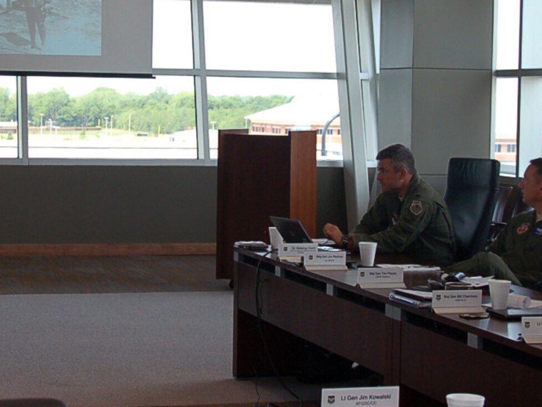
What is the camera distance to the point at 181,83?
462 inches

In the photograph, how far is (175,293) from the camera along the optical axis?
914 centimetres

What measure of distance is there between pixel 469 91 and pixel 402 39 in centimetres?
82

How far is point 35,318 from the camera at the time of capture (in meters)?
7.89

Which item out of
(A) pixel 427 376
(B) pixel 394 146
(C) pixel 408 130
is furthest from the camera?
(C) pixel 408 130

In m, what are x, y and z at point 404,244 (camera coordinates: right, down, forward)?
(0.75, 0.23, 6.17)

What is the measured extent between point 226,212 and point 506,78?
3.24 metres

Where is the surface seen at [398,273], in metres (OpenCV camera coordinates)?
(0.56, 0.31, 4.84)

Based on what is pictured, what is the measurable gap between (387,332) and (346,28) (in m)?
7.58

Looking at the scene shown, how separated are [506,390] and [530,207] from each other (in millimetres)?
4206

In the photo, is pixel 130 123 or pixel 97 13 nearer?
pixel 97 13

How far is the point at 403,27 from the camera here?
10.5 meters

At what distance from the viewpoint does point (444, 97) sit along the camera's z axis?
34.4 feet

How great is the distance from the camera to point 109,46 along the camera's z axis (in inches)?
380

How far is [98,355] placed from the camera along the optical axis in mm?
6729

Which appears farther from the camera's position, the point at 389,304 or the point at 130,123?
the point at 130,123

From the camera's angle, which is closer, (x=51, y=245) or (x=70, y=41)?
(x=70, y=41)

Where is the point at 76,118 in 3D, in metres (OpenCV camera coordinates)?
(-2.03, -0.88, 11.52)

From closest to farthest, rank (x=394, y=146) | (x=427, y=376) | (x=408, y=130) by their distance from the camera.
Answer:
1. (x=427, y=376)
2. (x=394, y=146)
3. (x=408, y=130)

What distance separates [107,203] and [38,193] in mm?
701

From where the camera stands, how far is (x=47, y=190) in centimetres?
1121

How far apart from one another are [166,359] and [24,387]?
109cm

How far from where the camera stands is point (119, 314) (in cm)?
812
